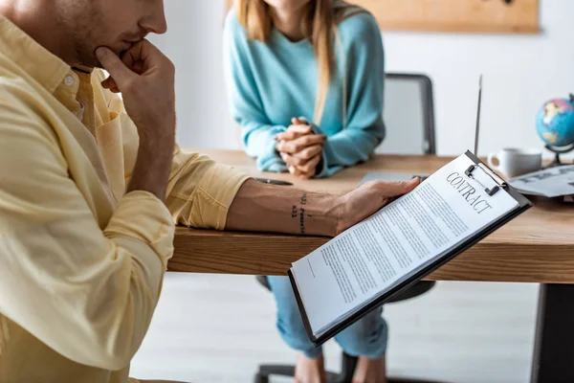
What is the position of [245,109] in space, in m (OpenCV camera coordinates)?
(-0.11, -0.21, 1.72)

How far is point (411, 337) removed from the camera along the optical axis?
2.29 m

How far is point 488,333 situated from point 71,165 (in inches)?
75.2

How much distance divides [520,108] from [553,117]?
6.31ft

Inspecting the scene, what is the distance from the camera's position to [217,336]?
230 centimetres

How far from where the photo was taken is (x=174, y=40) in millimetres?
3029

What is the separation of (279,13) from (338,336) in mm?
826

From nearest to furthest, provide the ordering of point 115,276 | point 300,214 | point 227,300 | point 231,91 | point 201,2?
point 115,276 < point 300,214 < point 231,91 < point 227,300 < point 201,2

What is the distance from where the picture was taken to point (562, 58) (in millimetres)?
3150

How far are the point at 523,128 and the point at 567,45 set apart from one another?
1.42 feet

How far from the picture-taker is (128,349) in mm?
706

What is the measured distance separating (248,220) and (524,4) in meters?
2.54

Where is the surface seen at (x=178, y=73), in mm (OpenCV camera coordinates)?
(-506, -550, 3082)

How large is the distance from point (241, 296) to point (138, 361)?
0.58m

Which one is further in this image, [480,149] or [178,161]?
[480,149]

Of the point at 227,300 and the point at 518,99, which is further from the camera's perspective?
the point at 518,99

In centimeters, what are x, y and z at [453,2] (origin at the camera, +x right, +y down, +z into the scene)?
(78, -88, 309)

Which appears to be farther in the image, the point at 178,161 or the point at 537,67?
the point at 537,67

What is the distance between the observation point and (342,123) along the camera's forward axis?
1.70 m

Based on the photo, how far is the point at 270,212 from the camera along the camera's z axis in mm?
1016

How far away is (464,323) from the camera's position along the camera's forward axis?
2389 mm

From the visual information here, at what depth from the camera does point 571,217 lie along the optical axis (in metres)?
1.06

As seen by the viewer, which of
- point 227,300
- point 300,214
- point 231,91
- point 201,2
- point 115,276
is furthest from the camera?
point 201,2
